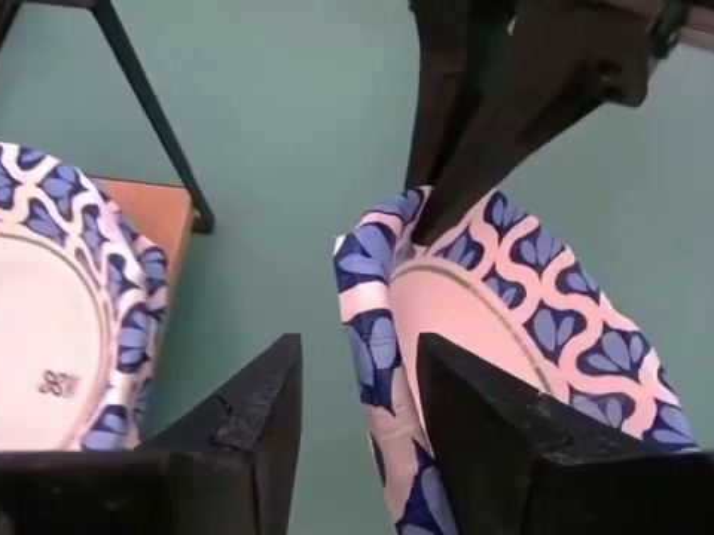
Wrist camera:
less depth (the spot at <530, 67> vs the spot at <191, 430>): spot at <191, 430>
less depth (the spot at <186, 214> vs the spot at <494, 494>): spot at <494, 494>
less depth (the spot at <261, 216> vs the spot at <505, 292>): spot at <505, 292>
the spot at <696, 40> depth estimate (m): 0.13
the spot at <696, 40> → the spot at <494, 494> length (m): 0.13
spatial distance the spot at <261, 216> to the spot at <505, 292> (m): 0.19
